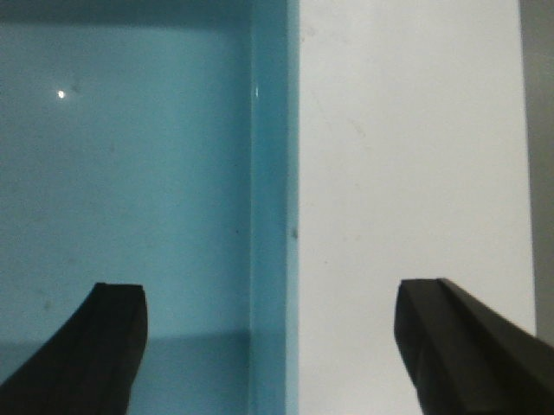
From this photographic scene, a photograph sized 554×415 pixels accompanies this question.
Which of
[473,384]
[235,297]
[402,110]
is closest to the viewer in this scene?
[473,384]

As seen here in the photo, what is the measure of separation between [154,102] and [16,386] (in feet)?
0.542

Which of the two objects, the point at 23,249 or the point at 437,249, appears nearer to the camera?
the point at 23,249

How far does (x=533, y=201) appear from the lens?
25.0 cm

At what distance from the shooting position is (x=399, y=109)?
0.235m

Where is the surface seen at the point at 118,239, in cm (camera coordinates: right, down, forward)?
(-7.7, 2.3, 20.9)

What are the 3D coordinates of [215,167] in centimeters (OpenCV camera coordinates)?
(-3.1, -1.4, 21.9)

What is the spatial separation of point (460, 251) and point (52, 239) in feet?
0.680

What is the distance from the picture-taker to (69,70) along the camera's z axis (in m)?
0.211

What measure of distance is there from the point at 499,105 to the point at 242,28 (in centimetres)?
15.1

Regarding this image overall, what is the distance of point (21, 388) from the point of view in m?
0.072

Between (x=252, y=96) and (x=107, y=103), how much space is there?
2.83 inches

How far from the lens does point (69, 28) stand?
0.696ft

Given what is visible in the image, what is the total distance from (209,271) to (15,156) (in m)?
0.108

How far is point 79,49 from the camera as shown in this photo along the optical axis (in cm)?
21.2

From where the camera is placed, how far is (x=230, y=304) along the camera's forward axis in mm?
212

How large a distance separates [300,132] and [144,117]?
8.0 centimetres

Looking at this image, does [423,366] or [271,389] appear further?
[271,389]

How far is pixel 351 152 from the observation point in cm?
22.9

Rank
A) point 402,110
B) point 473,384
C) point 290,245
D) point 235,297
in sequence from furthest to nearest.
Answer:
point 402,110 > point 235,297 > point 290,245 > point 473,384

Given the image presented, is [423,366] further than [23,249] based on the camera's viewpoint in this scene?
No

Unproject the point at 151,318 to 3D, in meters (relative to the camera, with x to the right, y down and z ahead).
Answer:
(-0.060, 0.060, 0.207)

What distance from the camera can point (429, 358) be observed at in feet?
0.293
